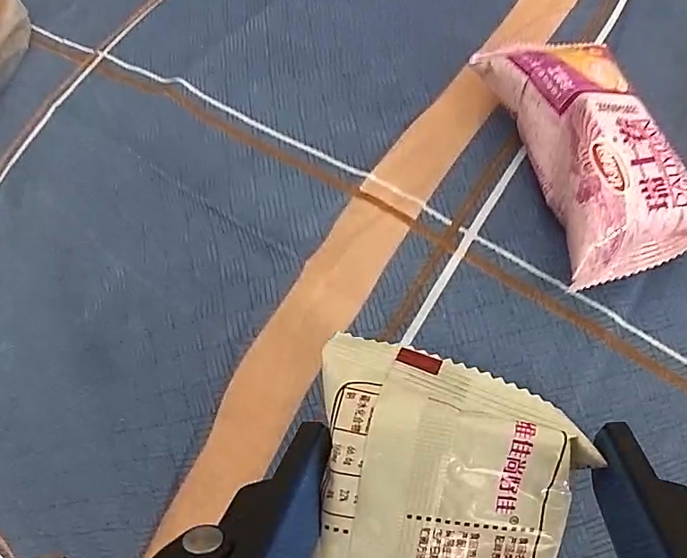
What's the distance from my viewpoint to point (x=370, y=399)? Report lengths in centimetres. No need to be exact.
11 centimetres
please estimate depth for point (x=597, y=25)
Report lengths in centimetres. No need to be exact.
23 centimetres
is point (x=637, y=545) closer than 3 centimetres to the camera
no
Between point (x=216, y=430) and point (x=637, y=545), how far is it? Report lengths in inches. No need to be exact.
6 inches
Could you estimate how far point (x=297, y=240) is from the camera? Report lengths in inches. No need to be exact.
8 inches
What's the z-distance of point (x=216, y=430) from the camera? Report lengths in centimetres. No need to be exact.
18 centimetres
